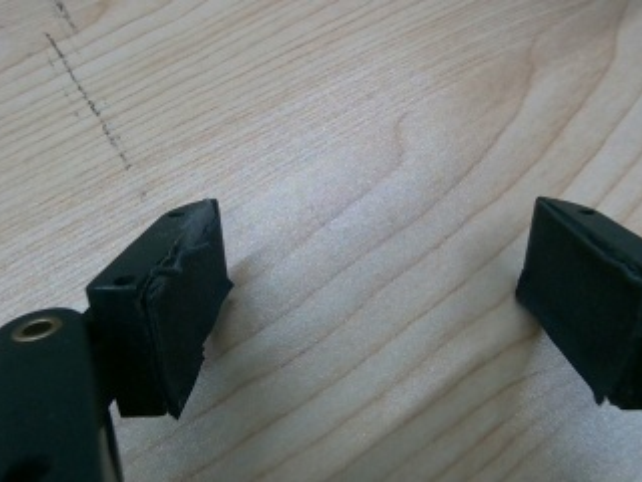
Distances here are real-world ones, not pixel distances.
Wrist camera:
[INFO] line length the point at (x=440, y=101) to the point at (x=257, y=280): 7.5 centimeters
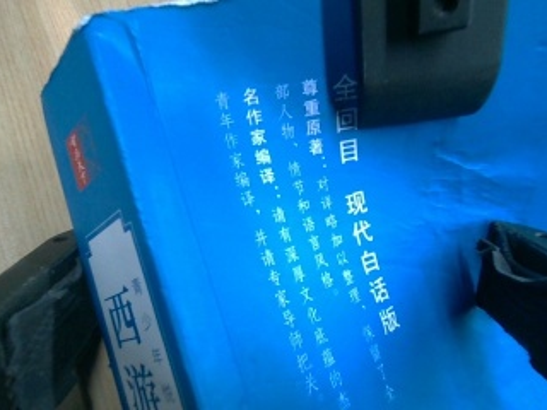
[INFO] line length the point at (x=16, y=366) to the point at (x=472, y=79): 8.7 centimeters
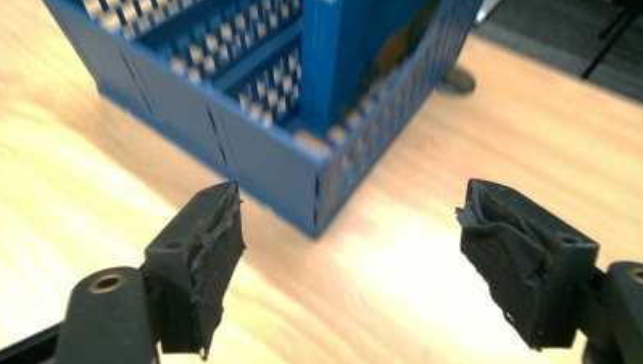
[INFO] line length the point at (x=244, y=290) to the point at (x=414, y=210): 14.0 centimeters
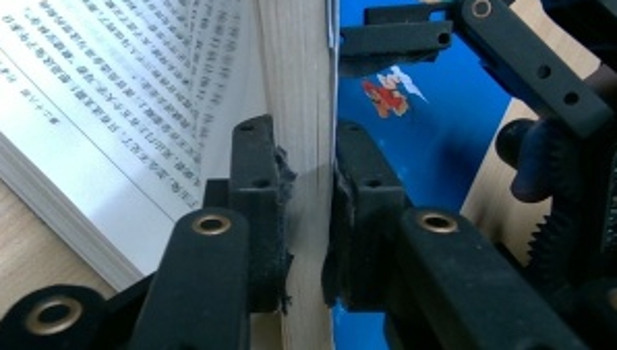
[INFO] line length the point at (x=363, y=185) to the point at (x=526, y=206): 21.7 centimeters
